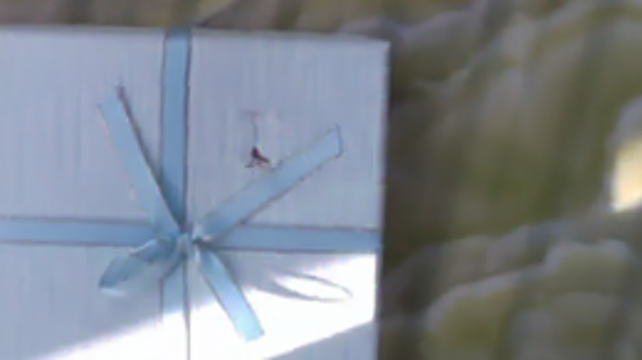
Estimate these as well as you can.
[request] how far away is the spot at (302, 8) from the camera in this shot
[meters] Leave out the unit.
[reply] 0.419
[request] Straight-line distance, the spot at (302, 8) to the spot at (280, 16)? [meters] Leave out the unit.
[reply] 0.009
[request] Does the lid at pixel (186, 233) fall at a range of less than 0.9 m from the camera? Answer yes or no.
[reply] yes
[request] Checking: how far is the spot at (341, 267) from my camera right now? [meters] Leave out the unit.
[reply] 0.404
